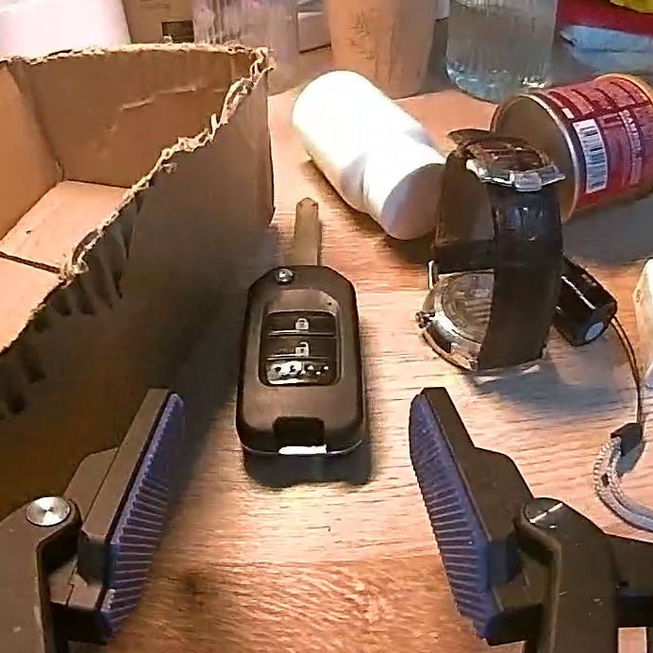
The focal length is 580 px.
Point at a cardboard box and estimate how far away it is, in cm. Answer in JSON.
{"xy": [28, 255], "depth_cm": 21.7}
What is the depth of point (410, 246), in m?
0.22
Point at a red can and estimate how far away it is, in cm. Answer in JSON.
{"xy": [605, 135], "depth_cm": 19.0}
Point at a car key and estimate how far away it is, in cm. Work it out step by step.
Pixel: (301, 391)
Opposite edges: (243, 326), (358, 326)
Size in pixels = 358 - 243 = 115 px
Actual size: about 3.3 cm
Distance = focal length * actual size / size in pixels = 580 * 3.3 / 115 = 16.6 cm
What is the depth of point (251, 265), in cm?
21.2
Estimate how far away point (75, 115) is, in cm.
23.6
